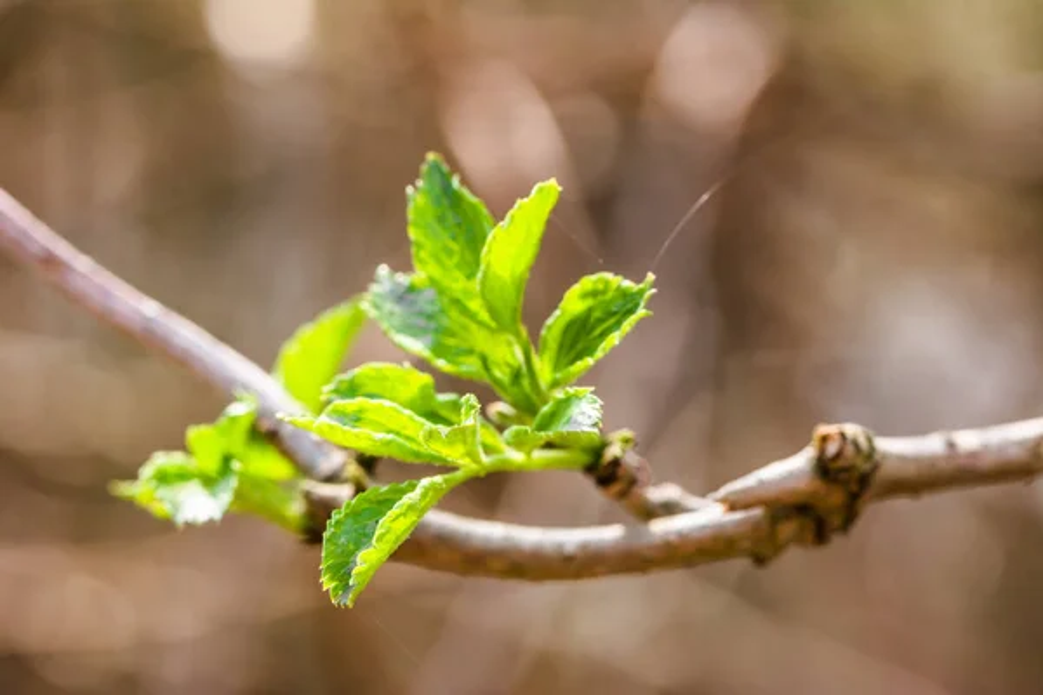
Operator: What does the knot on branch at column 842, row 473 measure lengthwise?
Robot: 0.5 inches
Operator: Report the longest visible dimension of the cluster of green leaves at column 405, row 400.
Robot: 2.2 inches
